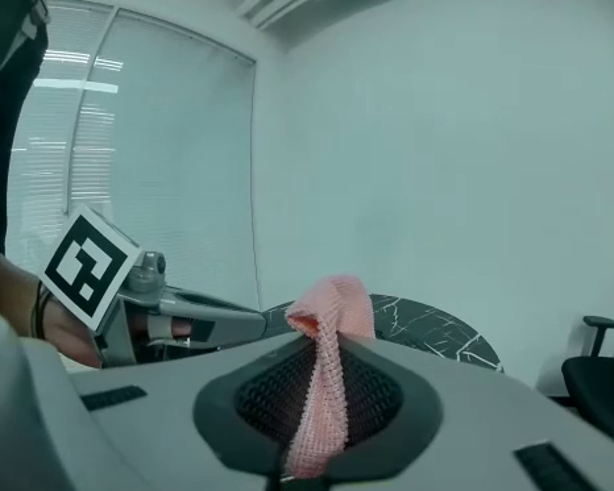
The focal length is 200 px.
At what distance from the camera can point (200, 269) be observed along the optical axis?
1178 millimetres

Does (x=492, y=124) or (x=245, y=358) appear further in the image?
(x=492, y=124)

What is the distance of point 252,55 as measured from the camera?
3.942 ft

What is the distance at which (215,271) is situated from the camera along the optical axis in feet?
4.103

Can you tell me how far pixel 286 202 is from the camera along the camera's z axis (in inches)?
53.66

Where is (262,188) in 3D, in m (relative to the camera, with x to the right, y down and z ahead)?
(-0.332, -0.417, 1.435)

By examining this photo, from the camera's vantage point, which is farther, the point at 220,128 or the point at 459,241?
the point at 220,128

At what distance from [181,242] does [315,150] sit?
1.000 meters

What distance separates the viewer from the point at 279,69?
1411 mm

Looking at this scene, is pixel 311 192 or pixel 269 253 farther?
pixel 269 253

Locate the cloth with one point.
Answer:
(328, 333)

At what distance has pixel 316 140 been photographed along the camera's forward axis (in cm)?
120.0

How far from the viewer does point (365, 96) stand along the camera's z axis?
0.983 m

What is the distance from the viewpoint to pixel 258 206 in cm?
142.3

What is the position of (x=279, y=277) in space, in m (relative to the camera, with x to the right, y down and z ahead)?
(-0.194, 0.226, 1.420)

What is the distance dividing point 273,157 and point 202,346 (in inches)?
58.81

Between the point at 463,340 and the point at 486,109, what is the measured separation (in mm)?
1017

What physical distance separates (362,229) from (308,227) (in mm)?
361
